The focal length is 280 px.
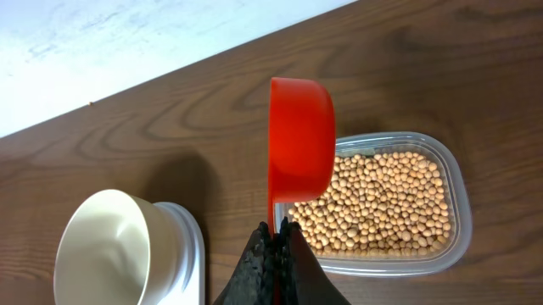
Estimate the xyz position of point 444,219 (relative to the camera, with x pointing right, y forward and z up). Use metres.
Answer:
(0.145, 0.226, -0.057)

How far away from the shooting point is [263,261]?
0.074 meters

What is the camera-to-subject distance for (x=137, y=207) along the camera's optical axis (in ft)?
1.016

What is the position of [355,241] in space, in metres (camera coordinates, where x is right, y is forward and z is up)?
(0.079, 0.250, -0.083)

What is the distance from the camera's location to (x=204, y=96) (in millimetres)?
451

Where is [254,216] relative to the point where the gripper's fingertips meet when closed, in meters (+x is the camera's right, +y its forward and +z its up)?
(-0.018, 0.265, -0.051)

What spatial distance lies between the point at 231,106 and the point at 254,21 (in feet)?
0.419

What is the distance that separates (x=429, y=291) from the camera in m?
0.262

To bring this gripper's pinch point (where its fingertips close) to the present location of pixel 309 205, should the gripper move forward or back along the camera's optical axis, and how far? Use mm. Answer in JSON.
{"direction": "forward", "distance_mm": 180}

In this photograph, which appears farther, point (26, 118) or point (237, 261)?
point (26, 118)

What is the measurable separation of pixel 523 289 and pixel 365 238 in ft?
0.450

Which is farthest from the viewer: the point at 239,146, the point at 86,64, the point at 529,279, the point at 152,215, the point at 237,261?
the point at 86,64

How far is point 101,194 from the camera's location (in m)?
0.344

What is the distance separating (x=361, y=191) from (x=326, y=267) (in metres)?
0.077

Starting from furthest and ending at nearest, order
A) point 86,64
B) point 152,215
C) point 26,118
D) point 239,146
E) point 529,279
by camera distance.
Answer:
point 26,118 → point 86,64 → point 239,146 → point 152,215 → point 529,279

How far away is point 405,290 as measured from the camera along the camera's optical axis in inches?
10.63

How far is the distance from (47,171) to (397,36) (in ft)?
2.388

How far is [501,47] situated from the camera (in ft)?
0.946

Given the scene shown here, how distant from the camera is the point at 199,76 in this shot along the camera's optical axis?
46.8 centimetres

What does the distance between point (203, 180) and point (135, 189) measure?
5.69 inches

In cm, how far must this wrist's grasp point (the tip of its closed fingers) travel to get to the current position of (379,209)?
19.2

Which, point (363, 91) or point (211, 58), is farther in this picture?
point (211, 58)

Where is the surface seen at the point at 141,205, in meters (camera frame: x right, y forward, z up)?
(-0.148, 0.317, -0.063)

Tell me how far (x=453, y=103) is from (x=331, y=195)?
0.169 metres

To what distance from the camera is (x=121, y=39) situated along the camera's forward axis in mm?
413

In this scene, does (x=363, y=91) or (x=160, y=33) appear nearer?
(x=363, y=91)

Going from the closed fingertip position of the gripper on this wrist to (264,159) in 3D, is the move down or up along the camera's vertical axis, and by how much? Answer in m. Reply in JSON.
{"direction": "up", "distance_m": 0.023}
